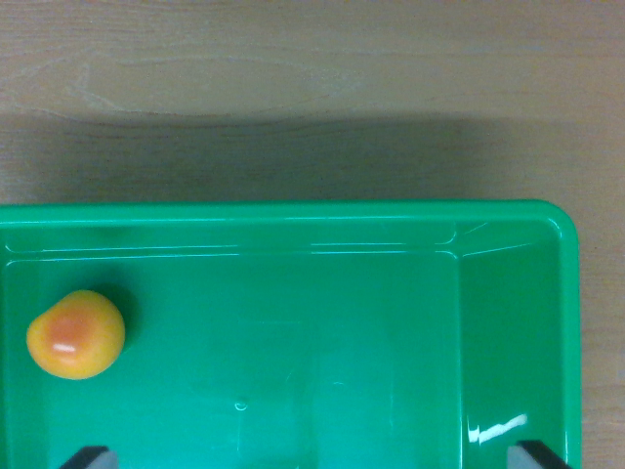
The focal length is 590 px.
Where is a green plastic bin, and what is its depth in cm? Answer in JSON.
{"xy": [518, 230], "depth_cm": 36.2}
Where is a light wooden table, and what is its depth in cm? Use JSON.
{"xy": [312, 78], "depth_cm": 45.8}
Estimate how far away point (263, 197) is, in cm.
45.9
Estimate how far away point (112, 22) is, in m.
0.447
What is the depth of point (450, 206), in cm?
32.6
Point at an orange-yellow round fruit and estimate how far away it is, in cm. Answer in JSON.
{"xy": [75, 333], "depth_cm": 39.4}
